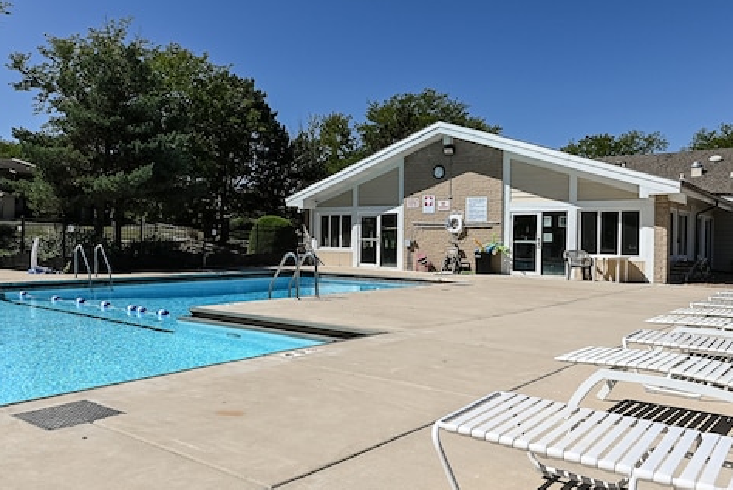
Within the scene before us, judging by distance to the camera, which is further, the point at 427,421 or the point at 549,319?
the point at 549,319

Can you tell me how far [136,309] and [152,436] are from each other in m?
8.18

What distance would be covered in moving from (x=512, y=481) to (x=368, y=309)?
6705 mm

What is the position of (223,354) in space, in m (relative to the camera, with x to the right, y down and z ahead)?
(-1.85, 1.41, 7.53)

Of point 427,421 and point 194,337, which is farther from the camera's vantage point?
point 194,337

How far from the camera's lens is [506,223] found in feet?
62.3

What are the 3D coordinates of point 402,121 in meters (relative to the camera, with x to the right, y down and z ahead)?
(2.59, -8.93, 42.53)

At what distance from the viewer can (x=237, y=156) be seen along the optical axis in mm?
33163

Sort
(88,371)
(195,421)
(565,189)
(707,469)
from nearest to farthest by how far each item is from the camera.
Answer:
(707,469)
(195,421)
(88,371)
(565,189)

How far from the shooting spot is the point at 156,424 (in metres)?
3.65

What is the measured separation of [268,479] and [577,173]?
651 inches

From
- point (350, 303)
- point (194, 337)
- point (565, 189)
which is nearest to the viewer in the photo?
point (194, 337)

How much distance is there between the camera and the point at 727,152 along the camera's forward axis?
95.5ft

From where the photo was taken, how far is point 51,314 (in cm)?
1040

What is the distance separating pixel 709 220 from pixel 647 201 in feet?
26.3

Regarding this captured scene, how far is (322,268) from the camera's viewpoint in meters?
21.7

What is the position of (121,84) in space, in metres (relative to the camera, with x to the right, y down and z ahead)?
(-8.10, -5.31, 19.05)

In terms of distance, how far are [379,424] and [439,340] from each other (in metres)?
3.12

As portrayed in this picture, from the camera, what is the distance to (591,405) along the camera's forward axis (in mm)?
4412

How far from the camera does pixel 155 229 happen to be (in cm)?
2135

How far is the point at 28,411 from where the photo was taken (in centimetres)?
386

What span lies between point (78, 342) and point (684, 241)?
58.6 ft

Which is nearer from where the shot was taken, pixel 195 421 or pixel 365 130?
pixel 195 421
